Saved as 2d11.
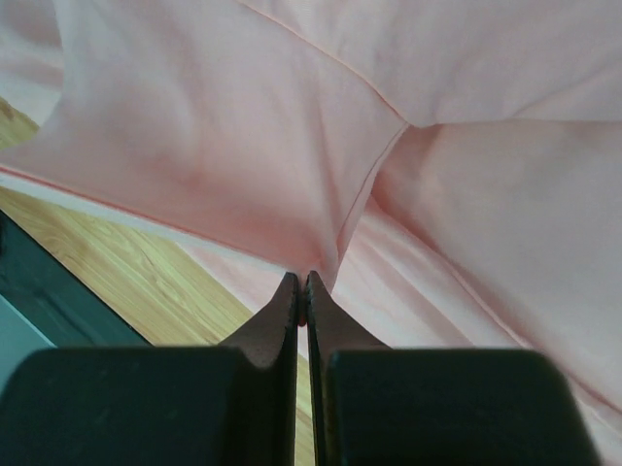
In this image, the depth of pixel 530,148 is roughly 16 cm.
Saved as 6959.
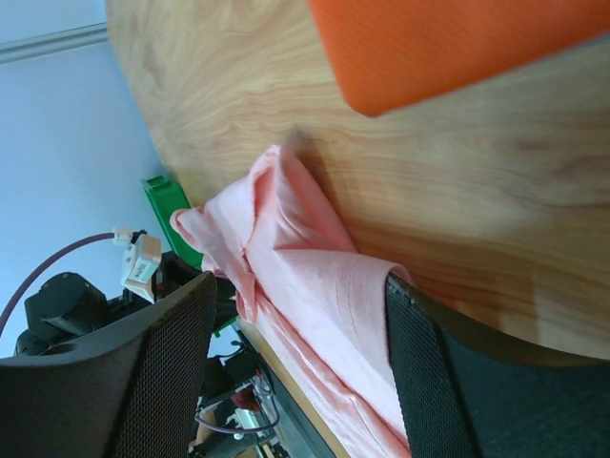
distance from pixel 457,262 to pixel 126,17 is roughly 58 cm
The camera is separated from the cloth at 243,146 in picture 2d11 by 20 cm.
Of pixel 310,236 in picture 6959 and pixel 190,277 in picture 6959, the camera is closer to pixel 310,236 in picture 6959.
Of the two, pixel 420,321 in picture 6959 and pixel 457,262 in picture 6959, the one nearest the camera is pixel 420,321 in picture 6959.
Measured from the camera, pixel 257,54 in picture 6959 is 20 cm away.
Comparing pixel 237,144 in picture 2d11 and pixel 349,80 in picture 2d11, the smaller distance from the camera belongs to pixel 349,80 in picture 2d11.
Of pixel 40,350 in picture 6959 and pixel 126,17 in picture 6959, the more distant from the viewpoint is pixel 126,17 in picture 6959.
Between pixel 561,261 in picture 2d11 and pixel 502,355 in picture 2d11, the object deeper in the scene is pixel 561,261 in picture 2d11.
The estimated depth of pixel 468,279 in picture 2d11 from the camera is 19 cm.
